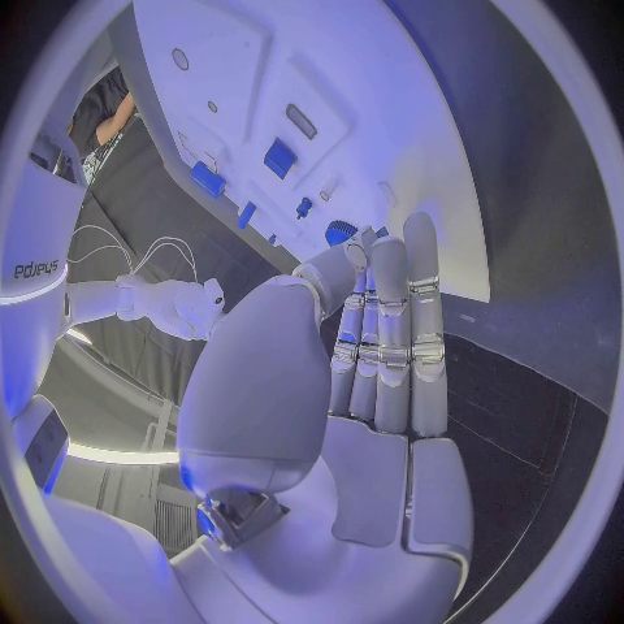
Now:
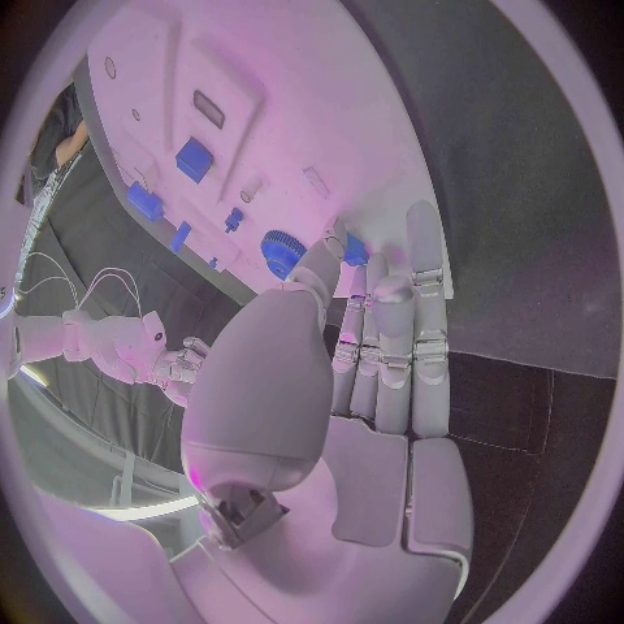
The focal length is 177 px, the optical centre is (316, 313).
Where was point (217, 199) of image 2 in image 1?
[291, 190]
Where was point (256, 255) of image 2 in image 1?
[318, 238]
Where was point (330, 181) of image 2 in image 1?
[399, 195]
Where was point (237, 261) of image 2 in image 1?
[294, 240]
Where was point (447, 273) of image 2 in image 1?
[485, 279]
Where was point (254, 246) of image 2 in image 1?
[317, 231]
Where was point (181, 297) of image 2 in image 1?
[227, 264]
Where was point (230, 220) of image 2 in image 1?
[301, 208]
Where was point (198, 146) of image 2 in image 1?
[284, 147]
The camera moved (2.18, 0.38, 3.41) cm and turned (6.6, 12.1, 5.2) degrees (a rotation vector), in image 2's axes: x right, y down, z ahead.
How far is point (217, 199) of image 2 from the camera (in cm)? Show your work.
In image 1: (291, 190)
Lens distortion: too large to triangulate
Depth by eye ≈ 13.9 cm
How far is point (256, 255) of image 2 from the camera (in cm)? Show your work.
In image 1: (318, 238)
Lens distortion: too large to triangulate
Depth by eye ≈ 22.6 cm
